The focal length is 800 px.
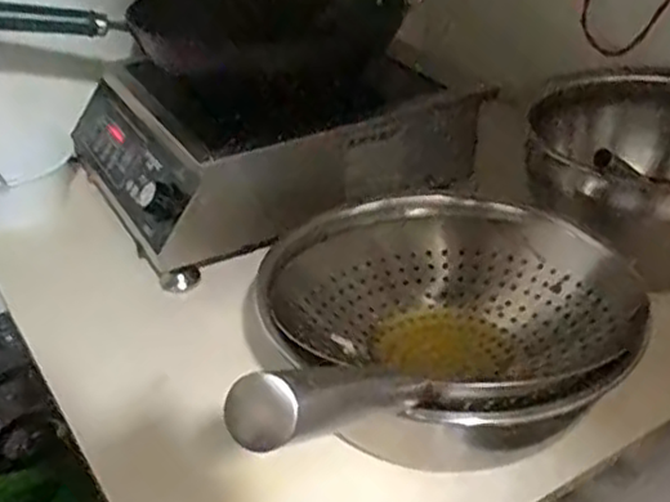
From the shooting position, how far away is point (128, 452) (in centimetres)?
69.8

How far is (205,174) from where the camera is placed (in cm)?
78.9

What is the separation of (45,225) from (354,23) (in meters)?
0.486

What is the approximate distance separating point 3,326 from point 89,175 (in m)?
0.294

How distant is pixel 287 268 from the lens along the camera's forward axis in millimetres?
722

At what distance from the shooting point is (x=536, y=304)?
734 millimetres

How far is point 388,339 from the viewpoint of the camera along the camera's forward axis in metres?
0.728

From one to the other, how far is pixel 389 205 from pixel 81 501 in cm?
62.9

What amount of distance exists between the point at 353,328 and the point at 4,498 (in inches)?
23.93

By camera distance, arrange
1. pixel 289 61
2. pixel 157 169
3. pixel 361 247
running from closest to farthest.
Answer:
pixel 361 247, pixel 157 169, pixel 289 61

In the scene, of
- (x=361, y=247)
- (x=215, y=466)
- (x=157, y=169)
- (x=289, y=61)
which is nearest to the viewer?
(x=215, y=466)

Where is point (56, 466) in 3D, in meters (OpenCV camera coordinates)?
(-0.367, 0.284, 1.046)

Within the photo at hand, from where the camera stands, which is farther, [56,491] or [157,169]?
[56,491]

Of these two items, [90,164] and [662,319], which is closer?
[662,319]

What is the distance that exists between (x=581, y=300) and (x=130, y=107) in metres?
0.559

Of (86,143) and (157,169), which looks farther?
(86,143)

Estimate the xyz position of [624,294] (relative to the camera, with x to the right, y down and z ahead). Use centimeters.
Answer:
(23.3, 3.5, 64.9)

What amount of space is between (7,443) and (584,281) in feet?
2.470

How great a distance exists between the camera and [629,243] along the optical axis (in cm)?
78.8

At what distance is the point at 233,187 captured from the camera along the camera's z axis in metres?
0.816

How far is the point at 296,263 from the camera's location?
0.727 metres

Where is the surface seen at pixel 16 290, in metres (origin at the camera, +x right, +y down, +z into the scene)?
(-0.444, 0.055, 1.103)

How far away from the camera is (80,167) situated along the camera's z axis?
1.011 metres
